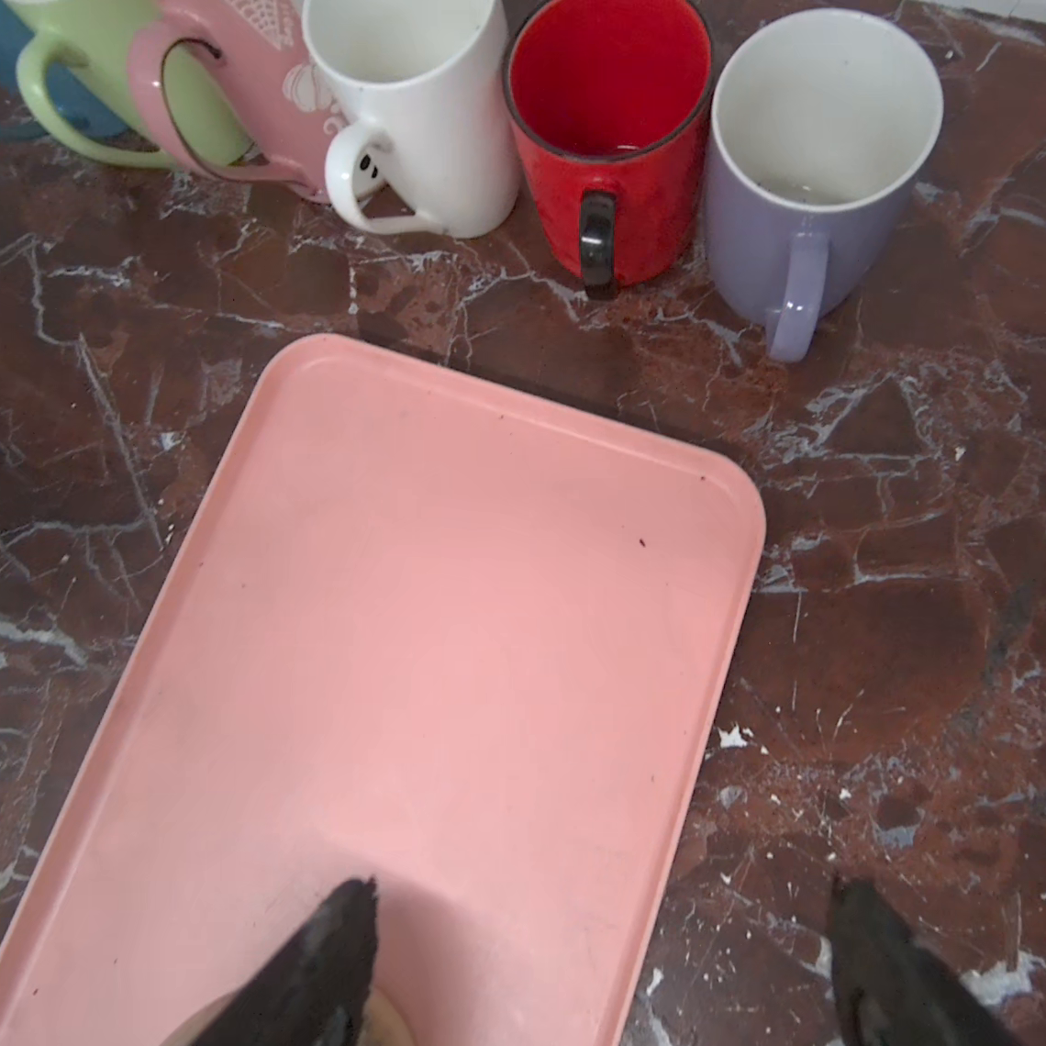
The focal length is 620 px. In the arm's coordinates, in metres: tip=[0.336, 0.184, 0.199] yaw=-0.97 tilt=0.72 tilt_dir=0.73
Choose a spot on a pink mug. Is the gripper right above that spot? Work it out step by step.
Pink mug: at (247, 43)
Spot straight below the gripper: (636, 787)
Gap right in the image ≈ -0.154 m
Gap up in the image ≈ 0.288 m
Image right, in the arm's axes = (cos(yaw), sin(yaw)) = (cos(-0.97), sin(-0.97)) = (0.565, -0.825)
Image up, in the arm's axes = (-sin(yaw), cos(yaw)) = (0.825, 0.565)
Move = gap right × image right + gap up × image up = -0.154 × (0.565, -0.825) + 0.288 × (0.825, 0.565) = (0.151, 0.290) m
Target = tip + move = (0.336, 0.184) + (0.151, 0.290) = (0.487, 0.474) m
Distance to move = √(0.151² + 0.290²) = 0.327 m
Lined up (within 0.02 m)? 0.327 ≥ 0.02, so no
